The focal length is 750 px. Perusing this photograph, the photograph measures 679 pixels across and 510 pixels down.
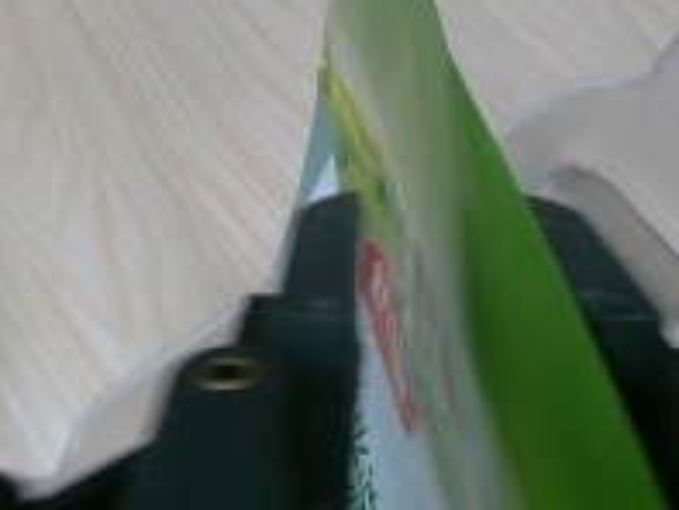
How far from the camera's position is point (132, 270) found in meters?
0.30

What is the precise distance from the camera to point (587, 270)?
3.42 inches

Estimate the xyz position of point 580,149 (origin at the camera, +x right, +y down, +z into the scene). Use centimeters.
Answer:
(9.4, -4.1, 28.5)

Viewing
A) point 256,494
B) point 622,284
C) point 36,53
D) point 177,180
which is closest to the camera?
point 256,494

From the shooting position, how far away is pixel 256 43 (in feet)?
1.09

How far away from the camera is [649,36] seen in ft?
1.04

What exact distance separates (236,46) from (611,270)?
0.904ft

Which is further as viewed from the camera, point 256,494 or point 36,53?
point 36,53

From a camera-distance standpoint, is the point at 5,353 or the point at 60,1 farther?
the point at 60,1

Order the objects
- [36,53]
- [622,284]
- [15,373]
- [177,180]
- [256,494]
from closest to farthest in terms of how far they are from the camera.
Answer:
[256,494] < [622,284] < [15,373] < [177,180] < [36,53]

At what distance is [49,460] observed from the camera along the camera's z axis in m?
0.28

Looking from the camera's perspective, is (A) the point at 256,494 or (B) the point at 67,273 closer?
(A) the point at 256,494

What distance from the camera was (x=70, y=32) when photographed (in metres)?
0.35

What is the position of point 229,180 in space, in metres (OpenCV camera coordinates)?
(-0.045, -0.031, 0.310)

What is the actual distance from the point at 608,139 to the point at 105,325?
205 mm

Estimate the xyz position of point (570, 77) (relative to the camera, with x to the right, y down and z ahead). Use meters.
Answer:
(0.099, -0.076, 0.314)

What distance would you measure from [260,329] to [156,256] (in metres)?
0.23

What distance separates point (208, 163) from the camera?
1.028ft

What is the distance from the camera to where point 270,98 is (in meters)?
0.32

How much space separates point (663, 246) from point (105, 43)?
0.26 meters

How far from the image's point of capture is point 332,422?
0.08 meters

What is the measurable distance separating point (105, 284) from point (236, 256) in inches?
2.08

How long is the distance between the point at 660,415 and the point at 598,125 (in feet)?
0.73
